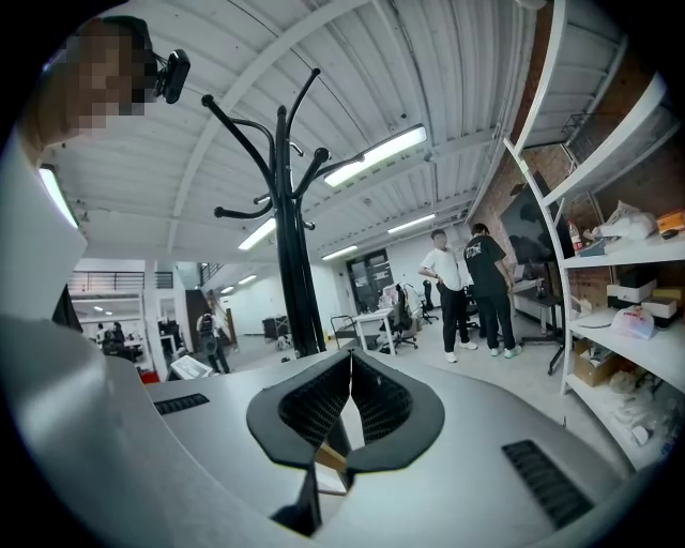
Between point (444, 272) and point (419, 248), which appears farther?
point (419, 248)

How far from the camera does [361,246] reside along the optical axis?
4.64 metres

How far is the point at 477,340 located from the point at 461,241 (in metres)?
3.35

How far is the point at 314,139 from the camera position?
1.49 metres

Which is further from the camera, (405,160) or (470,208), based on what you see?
(470,208)

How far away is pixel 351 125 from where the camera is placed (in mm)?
1402

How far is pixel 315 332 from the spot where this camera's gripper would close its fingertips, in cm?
17.0

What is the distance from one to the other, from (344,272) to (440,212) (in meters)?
3.35

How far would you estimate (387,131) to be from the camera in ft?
4.99

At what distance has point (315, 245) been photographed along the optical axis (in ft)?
15.86

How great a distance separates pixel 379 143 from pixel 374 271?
3646 mm

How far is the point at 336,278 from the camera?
4.90 metres

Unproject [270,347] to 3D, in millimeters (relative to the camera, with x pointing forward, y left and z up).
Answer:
(4452, 2448, -2364)

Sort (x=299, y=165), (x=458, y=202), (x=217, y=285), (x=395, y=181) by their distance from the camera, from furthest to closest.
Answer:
1. (x=217, y=285)
2. (x=458, y=202)
3. (x=395, y=181)
4. (x=299, y=165)

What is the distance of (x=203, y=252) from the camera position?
3.06 metres

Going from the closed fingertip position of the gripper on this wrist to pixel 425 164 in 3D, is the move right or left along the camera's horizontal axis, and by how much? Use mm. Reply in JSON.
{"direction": "right", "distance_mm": 1082}

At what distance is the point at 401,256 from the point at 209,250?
5.25m

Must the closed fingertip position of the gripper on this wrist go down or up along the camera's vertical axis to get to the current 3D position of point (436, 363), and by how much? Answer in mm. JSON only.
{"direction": "down", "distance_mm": 1216}

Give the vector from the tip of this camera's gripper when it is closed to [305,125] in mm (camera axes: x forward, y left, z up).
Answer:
(1186, 439, 1549)

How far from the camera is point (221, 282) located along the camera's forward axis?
14.633 ft

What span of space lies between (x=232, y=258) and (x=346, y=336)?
337.0 cm

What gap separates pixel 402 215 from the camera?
3953 mm

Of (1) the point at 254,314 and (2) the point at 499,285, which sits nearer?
(2) the point at 499,285

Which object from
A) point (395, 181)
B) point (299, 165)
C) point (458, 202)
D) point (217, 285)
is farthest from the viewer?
point (217, 285)

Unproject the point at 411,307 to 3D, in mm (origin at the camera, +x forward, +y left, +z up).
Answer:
(2615, -1065, -621)

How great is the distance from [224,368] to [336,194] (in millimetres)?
3961

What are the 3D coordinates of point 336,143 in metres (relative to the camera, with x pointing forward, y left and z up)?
(1.618, 0.148, 1.512)
